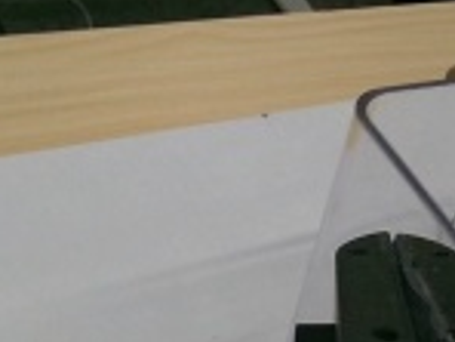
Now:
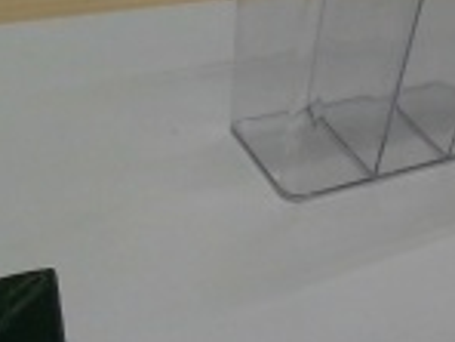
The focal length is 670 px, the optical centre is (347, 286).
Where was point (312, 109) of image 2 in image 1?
out of view
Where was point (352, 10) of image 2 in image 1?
out of view
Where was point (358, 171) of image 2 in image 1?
out of view
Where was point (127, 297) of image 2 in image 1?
out of view
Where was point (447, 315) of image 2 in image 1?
out of view
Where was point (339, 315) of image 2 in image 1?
out of view
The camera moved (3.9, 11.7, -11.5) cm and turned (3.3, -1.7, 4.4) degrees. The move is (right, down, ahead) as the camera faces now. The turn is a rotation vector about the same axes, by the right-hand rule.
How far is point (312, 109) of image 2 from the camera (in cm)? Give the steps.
Match in image 1: out of view, so can't triangulate
Depth ≈ 24.6 cm
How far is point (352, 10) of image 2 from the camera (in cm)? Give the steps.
Match in image 1: out of view, so can't triangulate
Depth ≈ 22.1 cm
